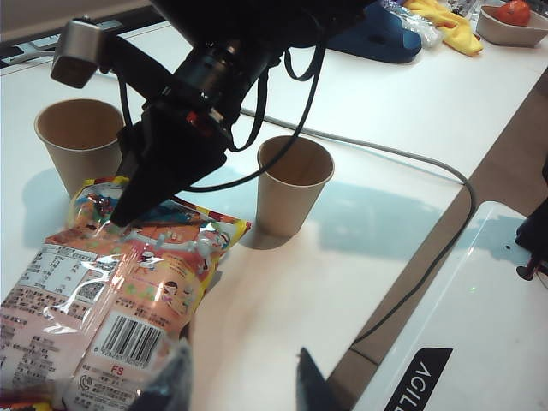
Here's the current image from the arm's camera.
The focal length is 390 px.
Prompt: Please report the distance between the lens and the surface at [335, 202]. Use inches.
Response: about 18.8 in

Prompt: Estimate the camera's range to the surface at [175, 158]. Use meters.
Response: about 0.265 m

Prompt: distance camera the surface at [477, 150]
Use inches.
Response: about 24.0 in

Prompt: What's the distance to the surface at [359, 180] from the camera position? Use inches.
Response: about 20.1 in

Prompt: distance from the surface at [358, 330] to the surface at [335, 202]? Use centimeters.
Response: about 16.2 cm

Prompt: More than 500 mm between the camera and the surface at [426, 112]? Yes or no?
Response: yes

